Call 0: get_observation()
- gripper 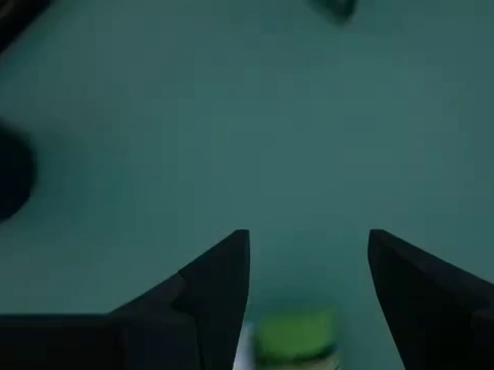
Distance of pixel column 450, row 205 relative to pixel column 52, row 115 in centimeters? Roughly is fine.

30

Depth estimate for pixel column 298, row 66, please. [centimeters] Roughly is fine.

24

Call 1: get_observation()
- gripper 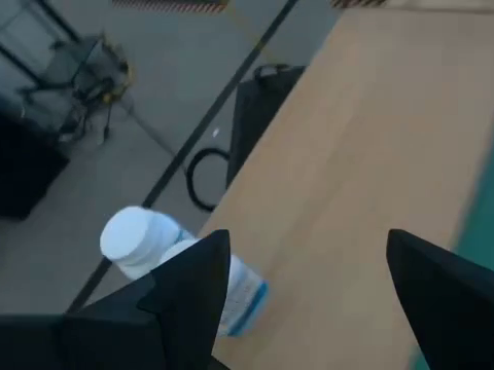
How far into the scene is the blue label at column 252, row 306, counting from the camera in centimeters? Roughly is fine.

24

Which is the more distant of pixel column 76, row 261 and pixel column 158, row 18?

pixel column 158, row 18

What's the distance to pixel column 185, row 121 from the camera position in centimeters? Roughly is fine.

211

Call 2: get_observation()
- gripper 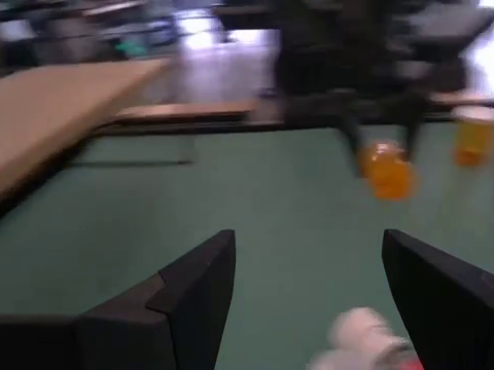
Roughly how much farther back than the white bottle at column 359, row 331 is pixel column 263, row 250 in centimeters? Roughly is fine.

12

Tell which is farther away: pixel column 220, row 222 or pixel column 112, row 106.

pixel column 220, row 222

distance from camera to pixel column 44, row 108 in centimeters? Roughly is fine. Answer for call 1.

279

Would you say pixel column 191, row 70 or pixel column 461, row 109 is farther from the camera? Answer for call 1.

pixel column 191, row 70

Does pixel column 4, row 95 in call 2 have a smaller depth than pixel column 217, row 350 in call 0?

No

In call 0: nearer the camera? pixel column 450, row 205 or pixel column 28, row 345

pixel column 28, row 345

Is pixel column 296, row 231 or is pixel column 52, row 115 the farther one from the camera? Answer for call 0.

pixel column 52, row 115

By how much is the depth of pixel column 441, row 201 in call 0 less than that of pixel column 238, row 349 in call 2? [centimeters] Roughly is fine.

4

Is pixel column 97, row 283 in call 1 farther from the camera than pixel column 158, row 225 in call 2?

Yes

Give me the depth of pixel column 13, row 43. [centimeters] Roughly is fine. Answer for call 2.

403

